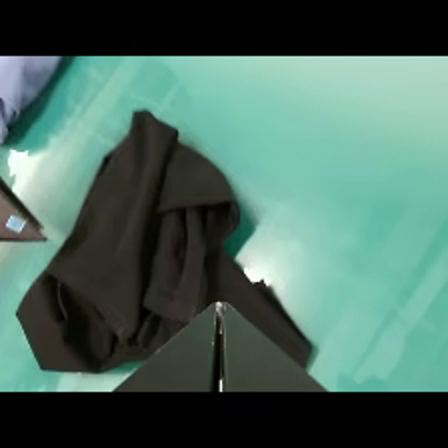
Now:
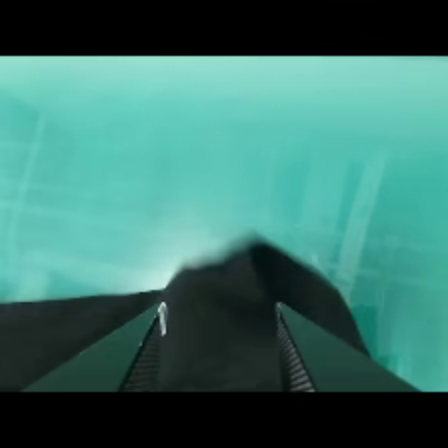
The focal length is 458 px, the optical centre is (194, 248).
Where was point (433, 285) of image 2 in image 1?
out of view
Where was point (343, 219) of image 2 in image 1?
out of view
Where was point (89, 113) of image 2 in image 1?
out of view
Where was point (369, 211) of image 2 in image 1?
out of view
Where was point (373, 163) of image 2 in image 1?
out of view
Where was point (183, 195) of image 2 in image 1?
out of view
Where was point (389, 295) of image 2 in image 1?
out of view
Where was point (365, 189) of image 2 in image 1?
out of view
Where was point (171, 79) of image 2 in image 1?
out of view
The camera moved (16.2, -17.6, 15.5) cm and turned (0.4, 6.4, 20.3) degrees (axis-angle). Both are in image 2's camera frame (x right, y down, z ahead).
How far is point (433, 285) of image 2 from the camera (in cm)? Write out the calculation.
Match in image 1: out of view, so can't triangulate
Estimated depth ≈ 32.1 cm
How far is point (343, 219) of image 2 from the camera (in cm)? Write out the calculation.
Match in image 1: out of view, so can't triangulate
Estimated depth ≈ 34.4 cm
